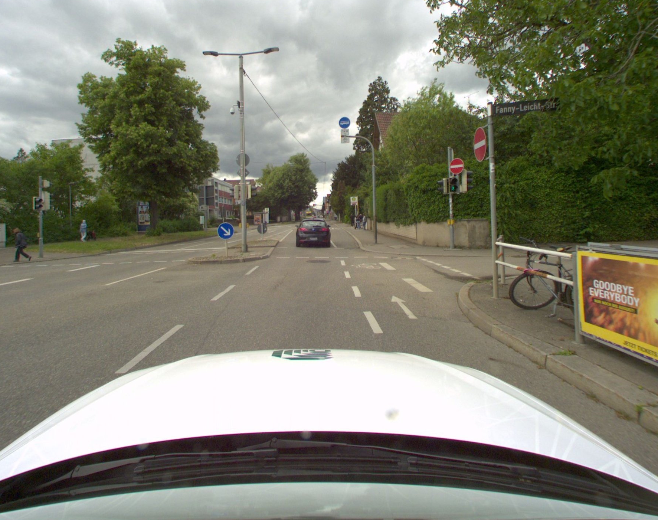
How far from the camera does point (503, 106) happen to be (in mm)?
5615

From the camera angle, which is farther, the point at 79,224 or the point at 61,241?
the point at 79,224

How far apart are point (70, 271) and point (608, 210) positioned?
780 inches

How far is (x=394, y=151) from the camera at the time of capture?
19.8m

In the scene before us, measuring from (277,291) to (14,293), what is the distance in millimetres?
6091

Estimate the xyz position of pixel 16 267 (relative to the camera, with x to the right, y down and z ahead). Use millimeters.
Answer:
(-12661, 324, 13585)

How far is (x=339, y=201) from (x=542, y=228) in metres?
52.2

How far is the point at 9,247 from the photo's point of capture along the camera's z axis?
20.2m

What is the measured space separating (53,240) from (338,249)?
20493mm

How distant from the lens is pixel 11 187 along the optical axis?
20673 mm

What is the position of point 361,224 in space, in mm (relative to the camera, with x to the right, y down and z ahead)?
(3169, -3694, 37560)

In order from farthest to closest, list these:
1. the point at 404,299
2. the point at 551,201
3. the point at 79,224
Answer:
the point at 79,224 → the point at 551,201 → the point at 404,299

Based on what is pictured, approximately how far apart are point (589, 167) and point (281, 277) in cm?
1284

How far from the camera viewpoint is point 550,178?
1448cm

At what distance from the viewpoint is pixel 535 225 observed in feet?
48.7

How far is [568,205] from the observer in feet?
48.3

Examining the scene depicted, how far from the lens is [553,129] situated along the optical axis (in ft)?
17.8

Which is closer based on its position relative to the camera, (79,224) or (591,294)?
(591,294)

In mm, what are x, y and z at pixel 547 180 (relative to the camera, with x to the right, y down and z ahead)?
(8371, -3108, 14477)

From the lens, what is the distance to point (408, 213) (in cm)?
1786

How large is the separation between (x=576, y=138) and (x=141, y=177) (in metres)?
24.7

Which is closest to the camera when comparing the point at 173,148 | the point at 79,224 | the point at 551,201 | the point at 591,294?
the point at 591,294

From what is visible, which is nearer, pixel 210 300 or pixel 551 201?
pixel 210 300
